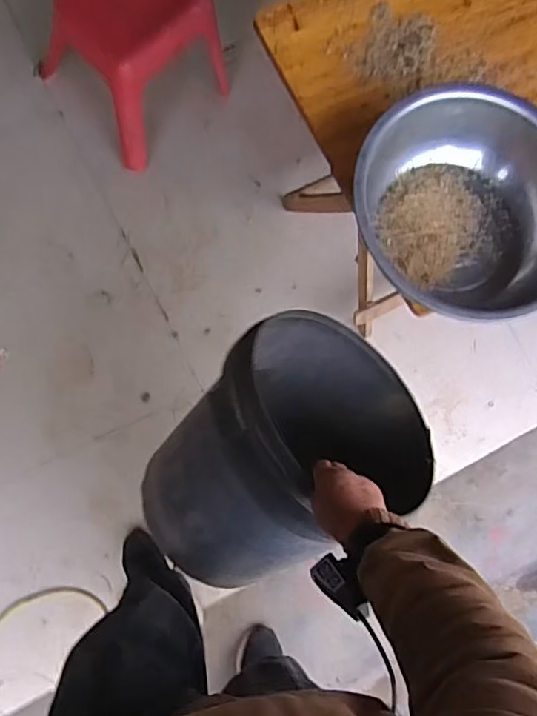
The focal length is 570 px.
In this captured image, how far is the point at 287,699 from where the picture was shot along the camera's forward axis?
301 mm

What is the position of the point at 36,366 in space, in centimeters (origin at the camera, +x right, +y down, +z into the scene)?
(-52.0, 2.5, 128.3)

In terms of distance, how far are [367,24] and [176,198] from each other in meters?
0.593

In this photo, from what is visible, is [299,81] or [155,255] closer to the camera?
[299,81]

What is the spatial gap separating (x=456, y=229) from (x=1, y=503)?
106.0 centimetres

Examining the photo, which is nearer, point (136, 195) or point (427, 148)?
point (427, 148)

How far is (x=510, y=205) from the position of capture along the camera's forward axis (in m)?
0.949

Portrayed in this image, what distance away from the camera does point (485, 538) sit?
4.203 feet

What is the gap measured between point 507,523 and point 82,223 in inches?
48.10

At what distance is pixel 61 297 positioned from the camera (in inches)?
52.19

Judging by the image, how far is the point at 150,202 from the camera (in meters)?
1.419

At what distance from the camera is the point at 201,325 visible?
1.382 metres

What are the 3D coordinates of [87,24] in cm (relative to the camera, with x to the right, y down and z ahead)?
(-35.6, -64.7, 122.7)

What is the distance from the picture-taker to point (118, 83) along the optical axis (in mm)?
1251

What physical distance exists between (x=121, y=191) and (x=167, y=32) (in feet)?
1.116

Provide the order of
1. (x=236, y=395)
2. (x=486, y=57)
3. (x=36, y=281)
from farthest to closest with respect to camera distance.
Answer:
(x=36, y=281), (x=486, y=57), (x=236, y=395)

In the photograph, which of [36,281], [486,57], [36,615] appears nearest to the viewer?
[486,57]

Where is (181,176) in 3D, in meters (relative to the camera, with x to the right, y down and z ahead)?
(-0.211, -0.426, 1.446)

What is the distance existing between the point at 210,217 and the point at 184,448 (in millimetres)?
739

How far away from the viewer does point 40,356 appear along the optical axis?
1.285m

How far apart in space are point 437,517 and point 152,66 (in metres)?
1.143

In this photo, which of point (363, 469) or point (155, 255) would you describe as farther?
point (155, 255)

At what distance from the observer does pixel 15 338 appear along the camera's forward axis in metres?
1.293
